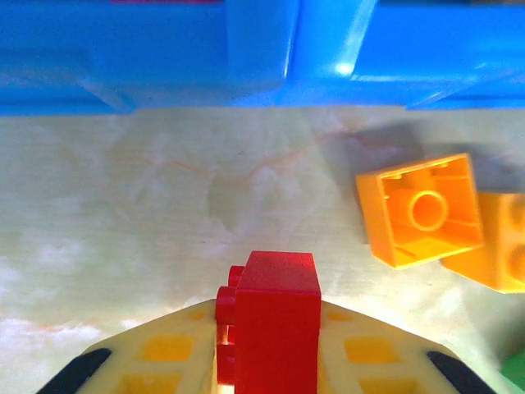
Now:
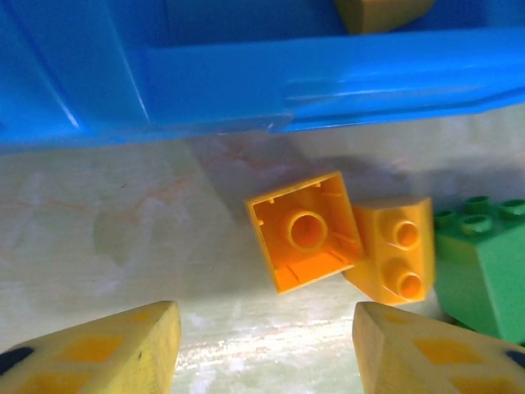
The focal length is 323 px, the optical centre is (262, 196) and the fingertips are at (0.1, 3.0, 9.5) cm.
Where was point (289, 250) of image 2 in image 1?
[405, 228]
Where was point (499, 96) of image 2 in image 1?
out of view
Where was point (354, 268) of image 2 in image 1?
[469, 252]
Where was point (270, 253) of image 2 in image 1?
[392, 227]
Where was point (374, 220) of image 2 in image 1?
[502, 205]
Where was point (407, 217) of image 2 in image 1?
out of view
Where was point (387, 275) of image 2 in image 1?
[512, 261]
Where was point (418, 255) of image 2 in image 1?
out of view
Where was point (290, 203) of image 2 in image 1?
[412, 181]
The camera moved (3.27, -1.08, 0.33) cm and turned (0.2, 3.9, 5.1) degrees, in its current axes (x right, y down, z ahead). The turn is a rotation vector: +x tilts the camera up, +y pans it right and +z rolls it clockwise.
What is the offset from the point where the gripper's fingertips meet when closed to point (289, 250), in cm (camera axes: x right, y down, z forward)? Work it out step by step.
Same point in image 1: (405, 228)
Lens distortion: small
With the camera's turn undone = (405, 228) rotated by (-0.2, -3.9, -5.1) degrees = (382, 217)
Shift in x = 382 − 289 = 93 px
Pixels from centre = 382 − 262 = 120 px
Depth = (focal length × move right − pixels from centre × move ahead) ÷ shift = (323 × 3.27 − 120 × 0.33) ÷ 93 = (1056.21 − 39.6) ÷ 93 = 1016.61 ÷ 93 = 10.9 cm
Right of the camera = (x − centre x) × depth ÷ focal length = (289 − 262) × 10.9 ÷ 323 = 0.9 cm
Down from the camera = (y − centre y) × depth ÷ focal length = (250 − 196) × 10.9 ÷ 323 = 1.8 cm
Offset = (right, down, depth) − fingertips = (0.9, 1.8, 10.9) − (0.1, 3.0, 9.5) = (0.8, -1.2, 1.4) cm
Would closing now pinch that exact spot? no
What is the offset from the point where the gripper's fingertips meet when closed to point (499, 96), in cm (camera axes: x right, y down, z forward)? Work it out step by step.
Same point in image 1: out of view, so can't triangulate
Depth ≈ 9.4 cm
Right of the camera = (x − centre x) × depth ÷ focal length = (499 − 262) × 9.4 ÷ 323 = 6.9 cm
Down from the camera = (y − centre y) × depth ÷ focal length = (96 − 196) × 9.4 ÷ 323 = -2.9 cm
Offset = (right, down, depth) − fingertips = (6.9, -2.9, 9.4) − (0.1, 3.0, 9.5) = (6.8, -5.9, -0.1) cm
Would closing now pinch that exact spot? no
